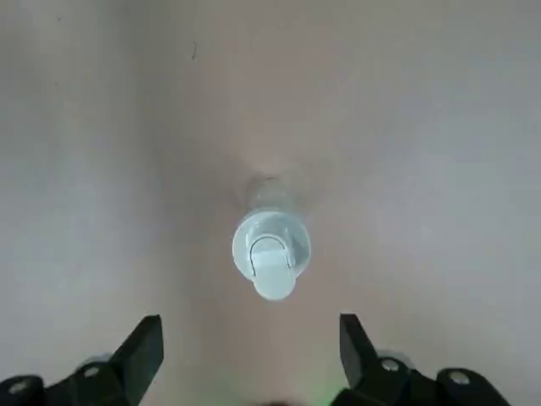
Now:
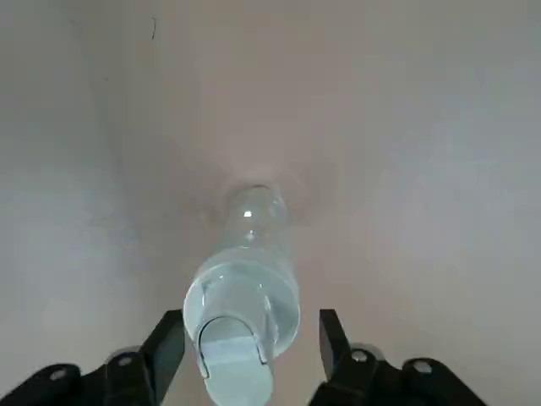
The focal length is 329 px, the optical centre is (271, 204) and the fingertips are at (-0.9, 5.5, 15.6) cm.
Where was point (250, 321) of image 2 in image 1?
[282, 240]
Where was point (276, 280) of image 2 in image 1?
[295, 224]
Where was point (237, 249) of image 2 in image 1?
[267, 206]
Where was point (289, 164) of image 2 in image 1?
[295, 160]
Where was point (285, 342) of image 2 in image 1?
[299, 268]
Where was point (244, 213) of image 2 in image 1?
[261, 196]
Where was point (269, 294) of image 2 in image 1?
[290, 233]
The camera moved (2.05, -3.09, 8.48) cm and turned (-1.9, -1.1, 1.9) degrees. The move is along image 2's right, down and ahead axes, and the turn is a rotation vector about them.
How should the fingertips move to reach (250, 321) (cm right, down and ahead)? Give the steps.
In image 1: (282, 240)
Lens distortion: small
Corrected for the turn = (282, 240) rotated by (1.9, 1.1, -1.9) degrees = (289, 229)
Shift in y = 229 - 321 = -92 px
Pixels from centre = 229 - 204 = 25 px
Depth = (focal length * move down - pixels from centre * move ahead) / shift = (329 * (-3.09) - 25 * 8.48) / (-92) = (-1016.61 - 212) / (-92) = -1228.61 / (-92) = 13.4 cm
Right of the camera = (x - centre x) * depth / focal length = (250 - 271) * 13.4 / 329 = -0.9 cm
Down from the camera = (y - centre y) * depth / focal length = (321 - 204) * 13.4 / 329 = 4.8 cm
From the fingertips = (right, down, depth) - fingertips = (-0.9, 4.8, 13.4) - (-0.9, 5.5, 15.6) = (0.0, -0.7, -2.2) cm
Would closing now pinch that exact spot? yes
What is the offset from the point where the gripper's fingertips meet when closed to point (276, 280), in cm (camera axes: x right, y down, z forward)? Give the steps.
In image 1: (295, 224)
Lens distortion: small
Corrected for the turn = (295, 224) rotated by (1.9, 1.1, -1.9) degrees = (302, 212)
Shift in y = 212 - 280 = -68 px
Pixels from centre = 212 - 204 = 8 px
Depth = (focal length * move down - pixels from centre * move ahead) / shift = (329 * (-3.09) - 8 * 8.48) / (-68) = (-1016.61 - 67.84) / (-68) = -1084.45 / (-68) = 15.9 cm
Right of the camera = (x - centre x) * depth / focal length = (276 - 271) * 15.9 / 329 = 0.2 cm
Down from the camera = (y - centre y) * depth / focal length = (280 - 204) * 15.9 / 329 = 3.7 cm
From the fingertips = (right, down, depth) - fingertips = (0.2, 3.7, 15.9) - (-0.9, 5.5, 15.6) = (1.1, -1.8, 0.3) cm
Would closing now pinch that exact spot? maybe
